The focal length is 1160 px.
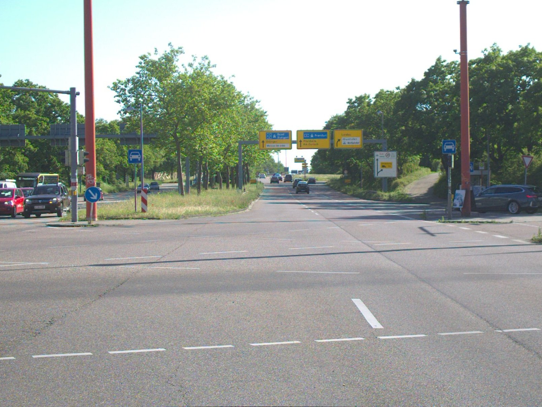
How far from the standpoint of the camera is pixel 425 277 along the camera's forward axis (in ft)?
63.0

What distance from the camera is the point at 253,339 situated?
11.8 metres

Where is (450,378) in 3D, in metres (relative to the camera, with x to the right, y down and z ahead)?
(1.46, 1.42, 9.50)

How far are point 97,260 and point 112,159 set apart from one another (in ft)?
67.7

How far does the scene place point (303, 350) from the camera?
11.0 metres

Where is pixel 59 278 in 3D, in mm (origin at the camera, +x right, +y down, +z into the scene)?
(-3445, 1209, 18892)

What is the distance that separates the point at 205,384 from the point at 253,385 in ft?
1.24

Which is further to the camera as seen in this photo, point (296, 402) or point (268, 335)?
point (268, 335)

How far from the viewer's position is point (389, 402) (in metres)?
8.46

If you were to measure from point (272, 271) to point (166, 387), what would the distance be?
1116 centimetres

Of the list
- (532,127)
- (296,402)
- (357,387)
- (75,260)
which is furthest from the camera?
(532,127)

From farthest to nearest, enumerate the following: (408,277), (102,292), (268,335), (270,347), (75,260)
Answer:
(75,260)
(408,277)
(102,292)
(268,335)
(270,347)

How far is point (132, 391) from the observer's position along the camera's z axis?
882 cm

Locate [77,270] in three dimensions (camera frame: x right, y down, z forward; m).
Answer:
(-3.41, 1.18, 20.41)

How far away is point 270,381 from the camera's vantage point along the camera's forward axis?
9.37 meters

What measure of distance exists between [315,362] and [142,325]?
2.98 meters

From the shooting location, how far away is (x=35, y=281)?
1829 cm

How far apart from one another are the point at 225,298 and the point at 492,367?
19.9ft

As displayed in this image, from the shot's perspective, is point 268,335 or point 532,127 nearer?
point 268,335

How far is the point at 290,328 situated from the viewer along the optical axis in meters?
12.6

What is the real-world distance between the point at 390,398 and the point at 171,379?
1874mm

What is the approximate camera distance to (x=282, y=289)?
17.0m

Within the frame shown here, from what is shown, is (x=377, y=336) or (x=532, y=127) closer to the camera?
(x=377, y=336)
